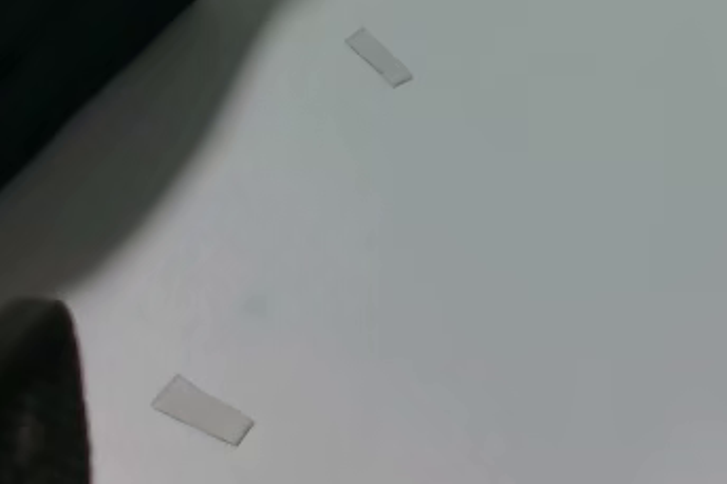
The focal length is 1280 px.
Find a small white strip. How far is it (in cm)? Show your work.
Pixel: (182, 402)
Edge pixels: (163, 390), (246, 432)
Apparent size = √((246 - 163)² + (432 - 390)²) = 93 px
Actual size ≈ 2.9 cm
Distance = focal length × actual size / apparent size = 1280 × 2.9 / 93 = 39.9 cm
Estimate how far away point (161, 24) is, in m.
0.451
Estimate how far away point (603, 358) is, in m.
0.401
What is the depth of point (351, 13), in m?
0.493
